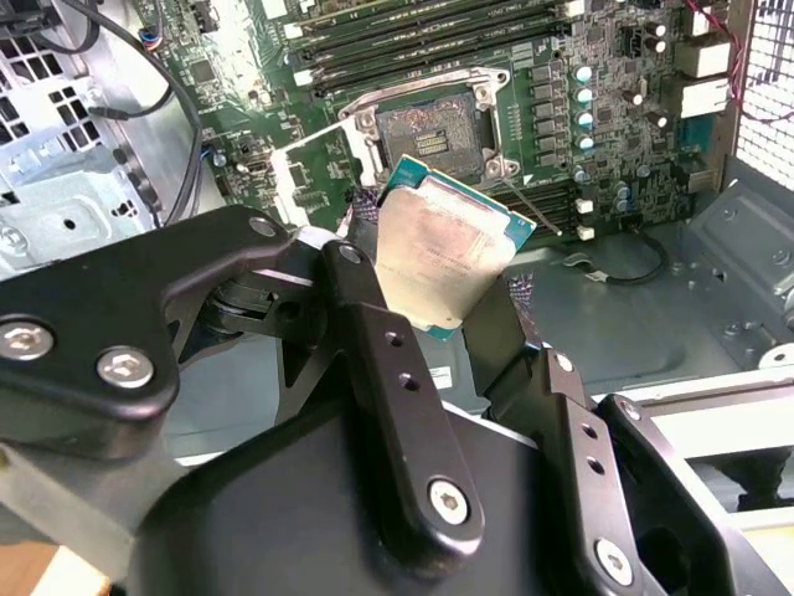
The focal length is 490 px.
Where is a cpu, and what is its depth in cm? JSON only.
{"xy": [436, 248], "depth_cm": 13.5}
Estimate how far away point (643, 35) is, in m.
0.265
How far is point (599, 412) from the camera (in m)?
0.110
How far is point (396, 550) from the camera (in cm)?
6.1
